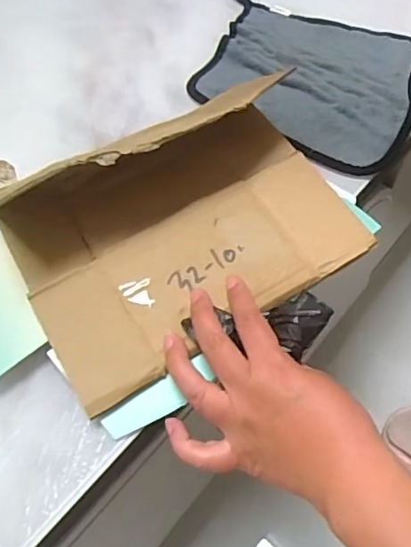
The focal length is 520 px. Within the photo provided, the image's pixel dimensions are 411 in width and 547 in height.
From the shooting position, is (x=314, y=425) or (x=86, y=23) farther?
(x=86, y=23)

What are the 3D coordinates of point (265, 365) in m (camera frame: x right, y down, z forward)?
(0.037, 0.056, 0.322)

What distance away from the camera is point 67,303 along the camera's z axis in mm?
369

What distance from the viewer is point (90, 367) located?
1.155 ft

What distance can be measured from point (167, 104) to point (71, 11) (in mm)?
235

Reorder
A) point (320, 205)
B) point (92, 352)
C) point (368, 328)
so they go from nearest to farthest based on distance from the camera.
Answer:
point (92, 352)
point (320, 205)
point (368, 328)

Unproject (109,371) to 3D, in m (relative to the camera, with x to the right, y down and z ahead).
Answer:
(-0.063, 0.064, 0.351)

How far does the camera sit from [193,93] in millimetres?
547

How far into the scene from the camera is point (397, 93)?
0.518 metres

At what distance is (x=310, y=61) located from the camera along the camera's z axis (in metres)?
0.556

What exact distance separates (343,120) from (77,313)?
31.7 centimetres

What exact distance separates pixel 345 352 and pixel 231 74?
0.508 metres

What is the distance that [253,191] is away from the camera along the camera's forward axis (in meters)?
0.413

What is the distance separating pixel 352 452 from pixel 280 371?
60 mm

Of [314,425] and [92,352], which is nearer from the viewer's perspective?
[314,425]

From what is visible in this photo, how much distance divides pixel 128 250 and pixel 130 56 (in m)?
0.327

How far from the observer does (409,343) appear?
870 millimetres

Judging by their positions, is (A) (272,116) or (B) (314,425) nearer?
(B) (314,425)

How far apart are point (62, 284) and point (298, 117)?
28.5cm

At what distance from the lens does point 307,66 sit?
0.552 meters

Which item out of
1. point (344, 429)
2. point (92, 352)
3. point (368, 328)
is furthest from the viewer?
point (368, 328)

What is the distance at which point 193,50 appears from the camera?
60.0 cm

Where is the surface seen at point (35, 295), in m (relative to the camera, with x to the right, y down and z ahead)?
(-0.118, 0.015, 0.371)
